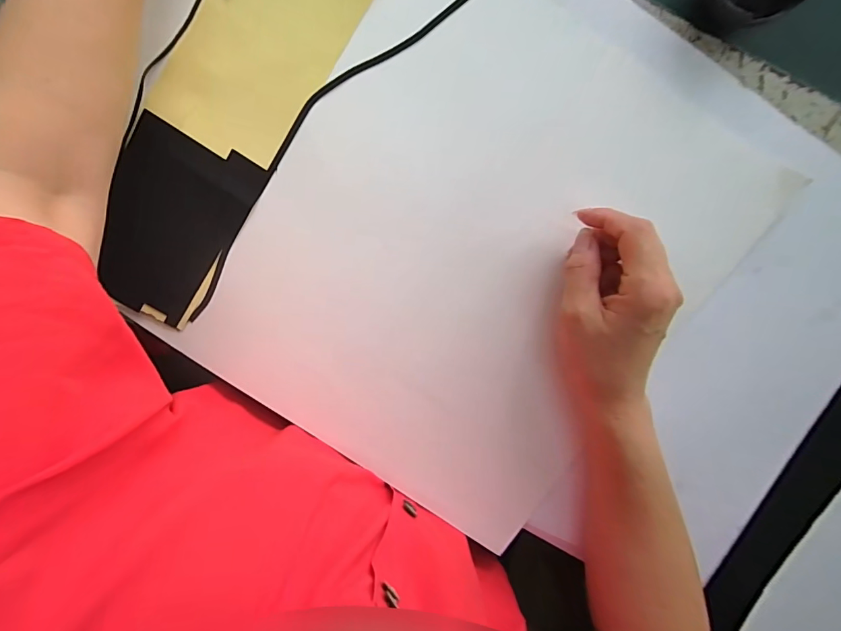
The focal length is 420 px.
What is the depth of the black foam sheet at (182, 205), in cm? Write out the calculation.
Opposite edges: (204, 146), (126, 306)
Physical size ≈ 13.6 cm
Apparent size = √((204 − 126)² + (306 − 146)²) = 178 px
Distance from the camera = focal length × physical size / apparent size = 420 × 13.6 / 178 = 32.1 cm
